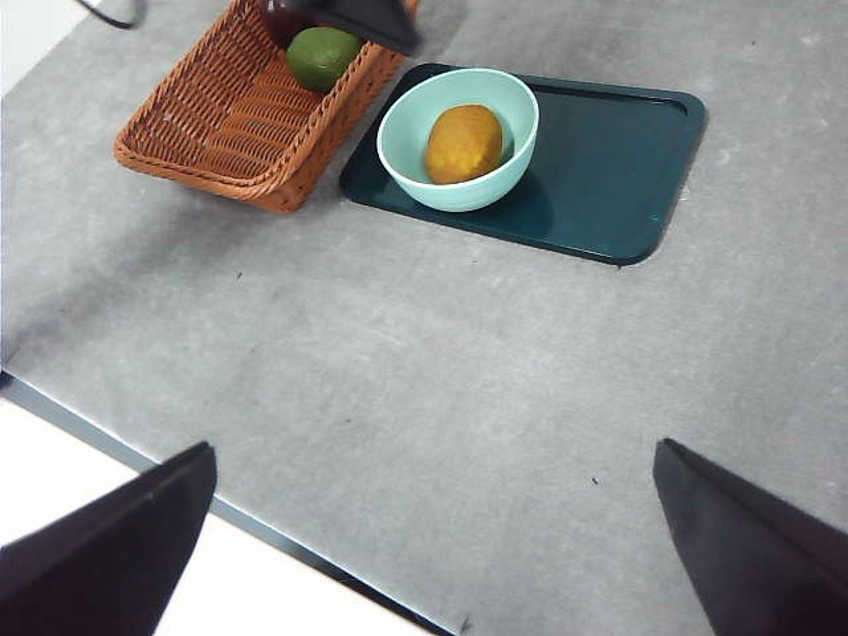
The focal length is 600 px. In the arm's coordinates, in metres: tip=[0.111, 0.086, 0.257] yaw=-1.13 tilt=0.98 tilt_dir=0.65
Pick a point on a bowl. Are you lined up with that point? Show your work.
Bowl: at (404, 134)
Spot straight below the gripper: (567, 613)
Error right in the picture ≈ -0.082 m
Error up in the picture ≈ 0.336 m
Picture right, in the arm's axes = (cos(yaw), sin(yaw)) = (cos(-1.13), sin(-1.13)) = (0.427, -0.904)
Picture up, in the arm's axes = (-sin(yaw), cos(yaw)) = (0.904, 0.427)
Move = error right × picture right + error up × picture up = -0.082 × (0.427, -0.904) + 0.336 × (0.904, 0.427) = (0.269, 0.218) m
Goal = tip + move = (0.111, 0.086) + (0.269, 0.218) = (0.380, 0.304) m
Length of the move = √(0.269² + 0.218²) = 0.346 m
Lined up (within 0.02 m)? 0.346 ≥ 0.02, so no
